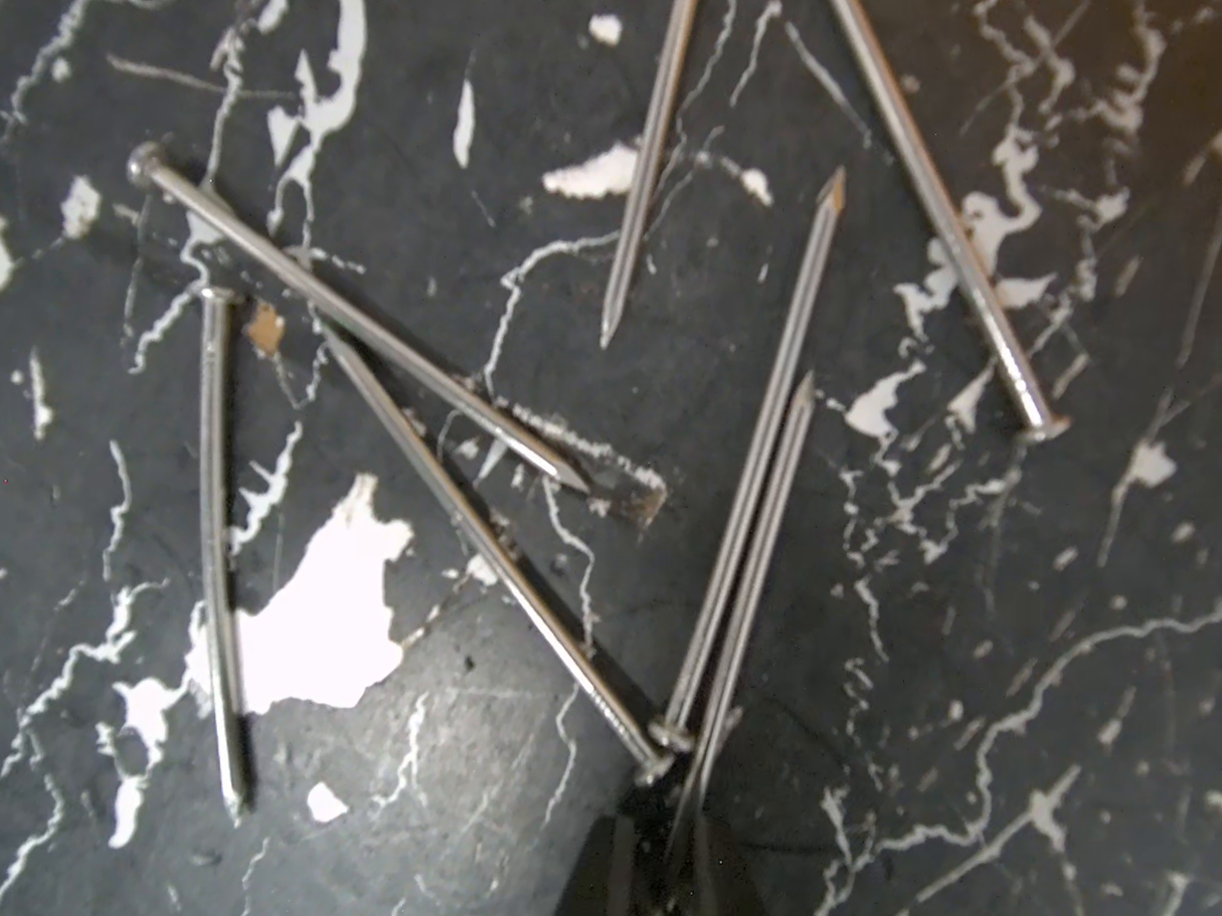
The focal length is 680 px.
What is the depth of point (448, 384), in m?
0.096
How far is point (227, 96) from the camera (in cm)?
9.8
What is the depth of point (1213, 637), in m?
0.091
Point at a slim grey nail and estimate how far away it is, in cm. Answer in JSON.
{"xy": [150, 170], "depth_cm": 9.5}
